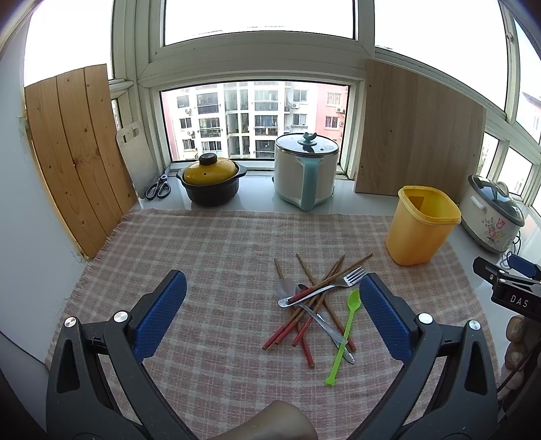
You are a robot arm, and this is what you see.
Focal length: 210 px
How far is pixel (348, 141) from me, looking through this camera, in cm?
62.4 cm
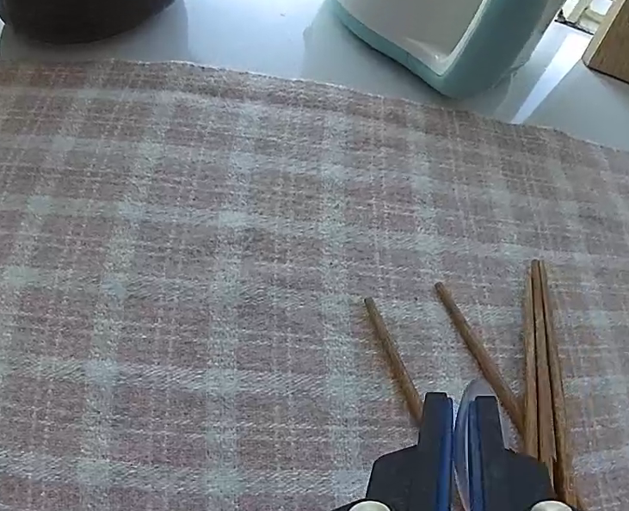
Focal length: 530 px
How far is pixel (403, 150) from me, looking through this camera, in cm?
29.5 cm
